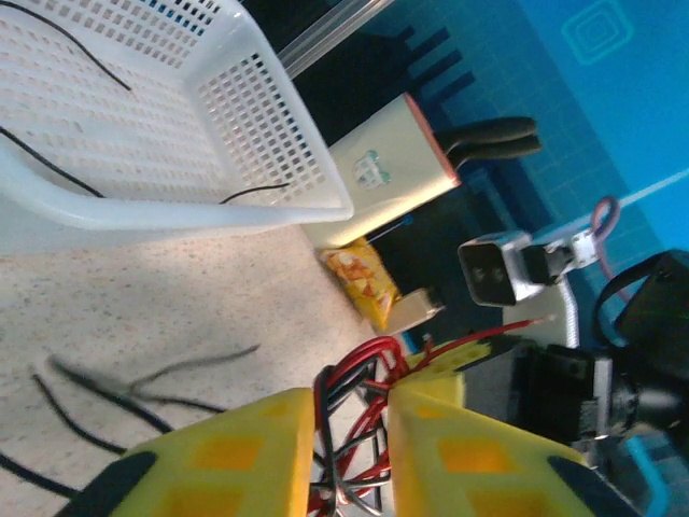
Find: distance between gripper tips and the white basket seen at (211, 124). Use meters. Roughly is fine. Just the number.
0.43
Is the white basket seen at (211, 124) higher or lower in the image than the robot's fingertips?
higher
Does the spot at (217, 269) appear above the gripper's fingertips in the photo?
yes
